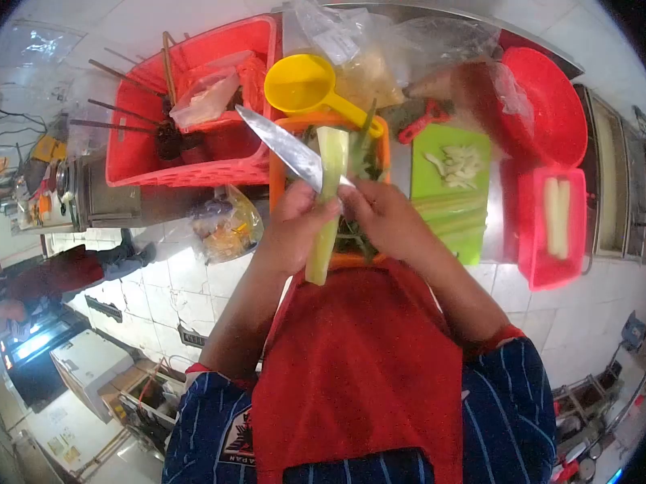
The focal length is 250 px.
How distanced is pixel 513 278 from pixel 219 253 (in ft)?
5.934

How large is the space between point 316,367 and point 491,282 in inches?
61.33

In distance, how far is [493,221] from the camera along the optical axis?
1.647 feet

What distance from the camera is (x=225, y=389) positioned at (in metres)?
0.290

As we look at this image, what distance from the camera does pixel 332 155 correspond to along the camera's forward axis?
27.6 centimetres

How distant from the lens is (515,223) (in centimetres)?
49.3

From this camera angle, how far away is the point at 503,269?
1323mm

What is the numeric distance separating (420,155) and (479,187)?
0.553 feet

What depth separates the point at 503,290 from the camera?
1.318m

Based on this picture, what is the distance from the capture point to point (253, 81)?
0.546 metres

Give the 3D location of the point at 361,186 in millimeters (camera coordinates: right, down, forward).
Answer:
(47, -68, 298)

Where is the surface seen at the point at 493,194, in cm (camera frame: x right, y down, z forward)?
(41.9, -12.1, 49.6)

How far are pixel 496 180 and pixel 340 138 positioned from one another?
0.465m

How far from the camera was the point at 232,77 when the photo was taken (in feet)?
1.943

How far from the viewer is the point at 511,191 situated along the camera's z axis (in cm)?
48.2

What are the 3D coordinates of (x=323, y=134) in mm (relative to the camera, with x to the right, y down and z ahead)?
(2, -121, 262)
